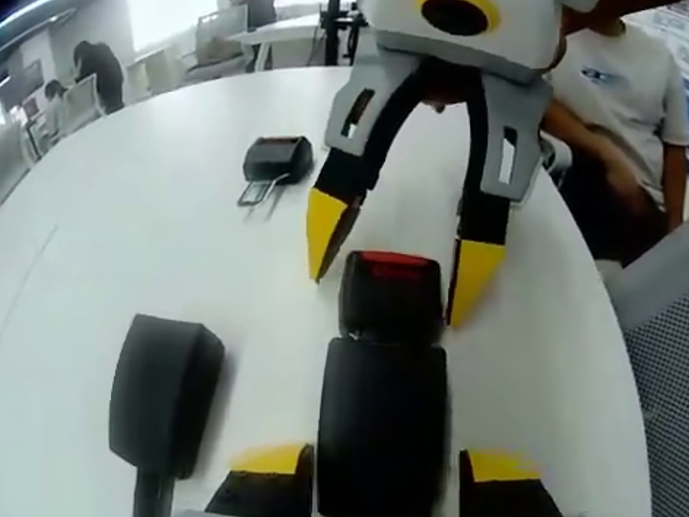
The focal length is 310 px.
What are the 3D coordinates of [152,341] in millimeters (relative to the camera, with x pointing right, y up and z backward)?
(-97, -37, -128)

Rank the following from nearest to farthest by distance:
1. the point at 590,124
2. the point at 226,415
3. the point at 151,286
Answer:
the point at 226,415 < the point at 151,286 < the point at 590,124

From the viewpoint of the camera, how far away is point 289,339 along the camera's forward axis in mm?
159

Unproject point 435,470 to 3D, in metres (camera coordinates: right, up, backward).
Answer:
(0.033, -0.079, -0.091)

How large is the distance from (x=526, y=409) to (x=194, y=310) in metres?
0.199

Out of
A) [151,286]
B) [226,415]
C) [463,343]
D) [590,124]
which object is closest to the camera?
[226,415]

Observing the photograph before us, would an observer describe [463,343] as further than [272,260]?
No

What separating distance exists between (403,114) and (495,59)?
0.060m

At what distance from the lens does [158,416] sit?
10.6 centimetres

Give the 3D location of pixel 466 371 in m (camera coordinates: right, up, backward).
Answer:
(0.063, -0.058, -0.143)

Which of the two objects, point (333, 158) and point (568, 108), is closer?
point (333, 158)

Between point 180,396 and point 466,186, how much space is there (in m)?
0.164

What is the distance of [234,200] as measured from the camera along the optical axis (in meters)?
0.241

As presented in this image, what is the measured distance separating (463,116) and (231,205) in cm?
31.0

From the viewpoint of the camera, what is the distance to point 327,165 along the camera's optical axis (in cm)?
15.3

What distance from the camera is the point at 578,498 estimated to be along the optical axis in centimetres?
8.6

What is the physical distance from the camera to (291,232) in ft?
0.695

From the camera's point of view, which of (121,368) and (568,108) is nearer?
(121,368)

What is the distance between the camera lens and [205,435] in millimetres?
124

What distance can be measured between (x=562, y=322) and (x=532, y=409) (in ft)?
0.220

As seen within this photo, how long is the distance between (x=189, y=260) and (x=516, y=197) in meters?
0.205

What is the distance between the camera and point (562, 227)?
0.218m

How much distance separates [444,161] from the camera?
27.4cm
